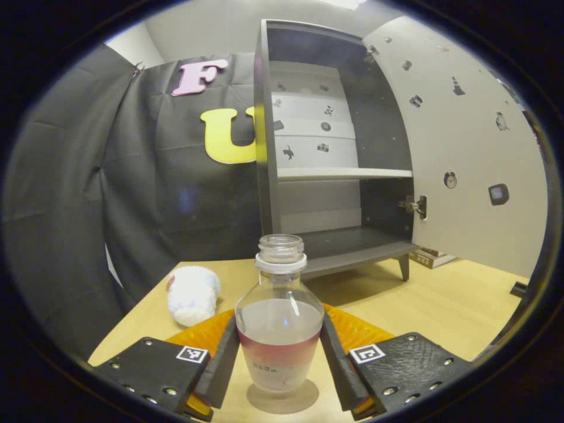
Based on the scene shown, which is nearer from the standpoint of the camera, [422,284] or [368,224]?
[422,284]

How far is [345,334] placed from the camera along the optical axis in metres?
0.083

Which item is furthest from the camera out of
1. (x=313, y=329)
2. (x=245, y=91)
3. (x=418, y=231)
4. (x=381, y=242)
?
(x=245, y=91)

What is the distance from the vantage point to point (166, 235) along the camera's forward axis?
687mm

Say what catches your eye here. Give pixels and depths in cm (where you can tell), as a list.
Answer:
- coaster (283, 398)
- open cabinet (336, 158): 62.7 cm

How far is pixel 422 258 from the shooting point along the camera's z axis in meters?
0.507

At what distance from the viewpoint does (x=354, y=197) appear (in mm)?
655

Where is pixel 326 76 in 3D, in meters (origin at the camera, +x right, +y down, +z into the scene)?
(0.199, -0.669, 0.597)

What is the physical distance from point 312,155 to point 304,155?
3.0 cm

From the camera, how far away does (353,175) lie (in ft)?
1.177

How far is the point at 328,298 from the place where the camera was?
0.428 metres

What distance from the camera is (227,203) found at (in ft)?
2.408

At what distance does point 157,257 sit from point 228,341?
79.5cm

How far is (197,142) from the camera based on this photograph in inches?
27.19

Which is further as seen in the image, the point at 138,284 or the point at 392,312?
the point at 138,284

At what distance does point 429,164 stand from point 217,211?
739 mm

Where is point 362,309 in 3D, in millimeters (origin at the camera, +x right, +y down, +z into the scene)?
(192, 261, 356)

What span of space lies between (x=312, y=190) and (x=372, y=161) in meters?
0.236
